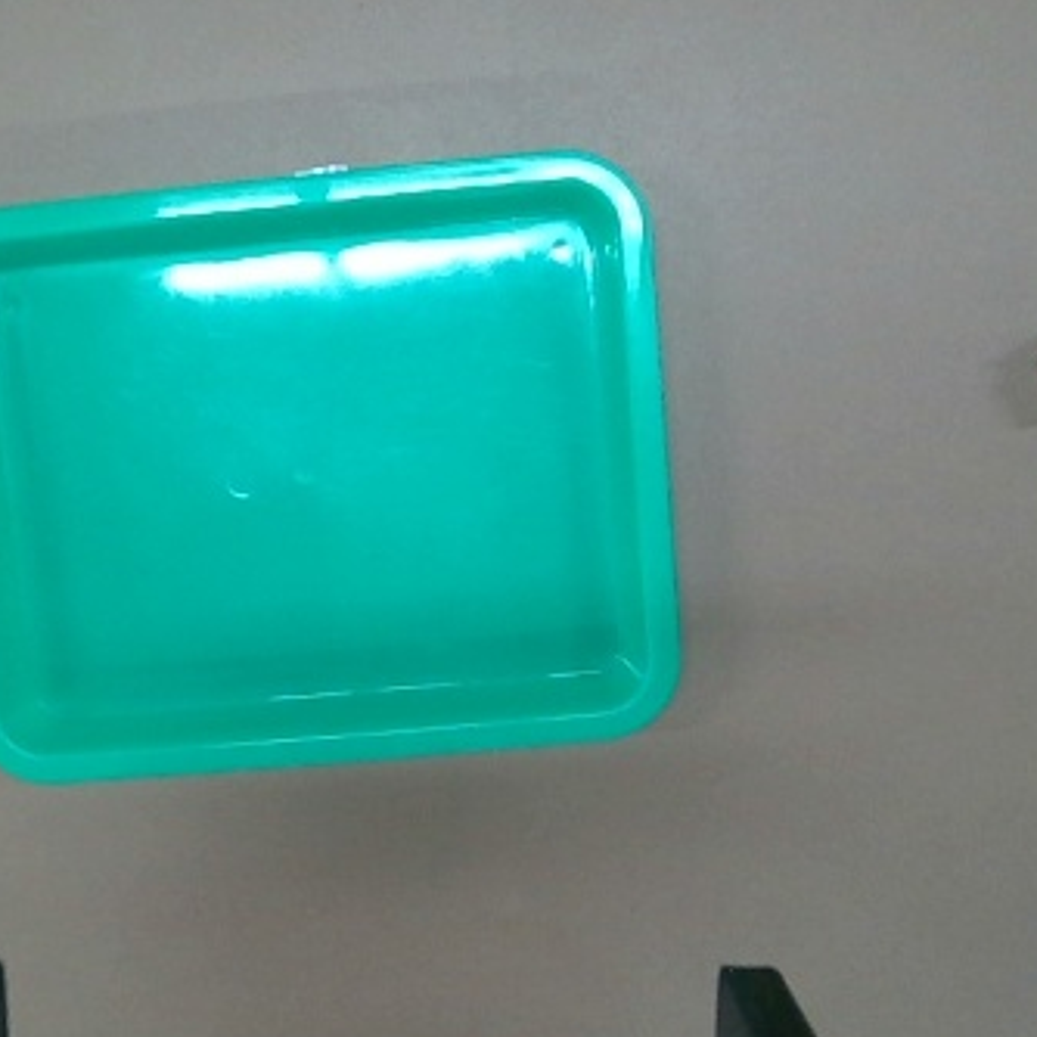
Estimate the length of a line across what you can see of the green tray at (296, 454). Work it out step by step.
Real size ~ 26.1 cm
Edges: (271, 181), (317, 760)
Apparent size = sqrt((317 - 271)**2 + (760 - 181)**2) = 581 px
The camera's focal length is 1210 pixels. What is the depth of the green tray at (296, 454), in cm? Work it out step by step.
Depth = focal length * real size / apparent size = 1210 * 26.1 / 581 = 54.4 cm
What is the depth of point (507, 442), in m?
0.563
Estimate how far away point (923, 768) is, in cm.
58.2
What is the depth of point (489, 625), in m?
0.575
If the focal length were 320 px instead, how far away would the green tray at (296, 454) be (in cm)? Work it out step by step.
Depth = focal length * real size / apparent size = 320 * 26.1 / 581 = 14.4 cm
